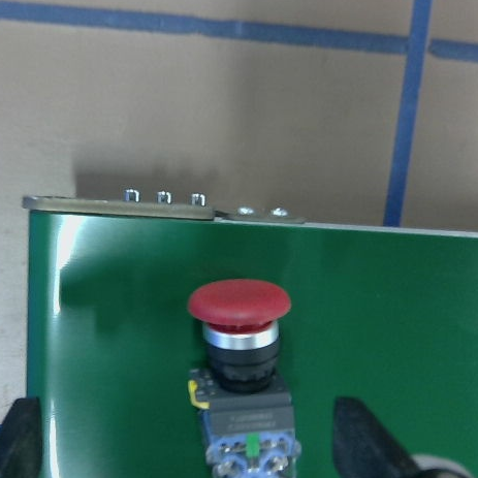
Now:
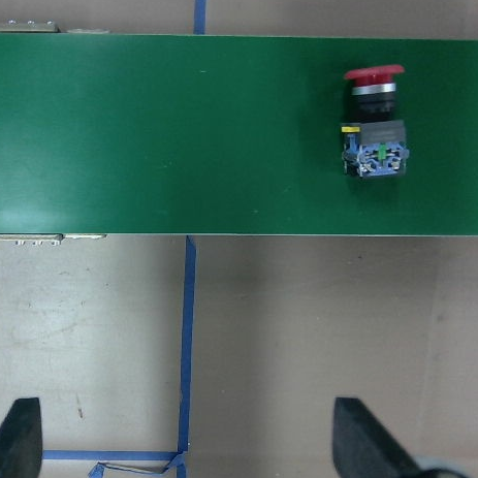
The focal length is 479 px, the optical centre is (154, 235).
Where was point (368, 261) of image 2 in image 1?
out of view
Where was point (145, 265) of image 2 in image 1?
out of view
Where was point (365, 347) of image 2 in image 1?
out of view
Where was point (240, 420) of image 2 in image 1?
out of view
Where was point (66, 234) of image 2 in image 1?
out of view
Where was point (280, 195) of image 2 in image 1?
out of view
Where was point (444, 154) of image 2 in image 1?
out of view
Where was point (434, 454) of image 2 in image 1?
out of view
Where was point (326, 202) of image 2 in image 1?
out of view
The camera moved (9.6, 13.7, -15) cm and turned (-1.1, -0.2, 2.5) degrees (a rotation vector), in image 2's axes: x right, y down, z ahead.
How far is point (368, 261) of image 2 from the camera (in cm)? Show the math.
In image 1: out of view, so can't triangulate
Estimated depth: about 45.5 cm
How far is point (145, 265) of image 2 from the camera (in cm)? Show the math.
In image 1: out of view, so can't triangulate
Estimated depth: about 45.1 cm
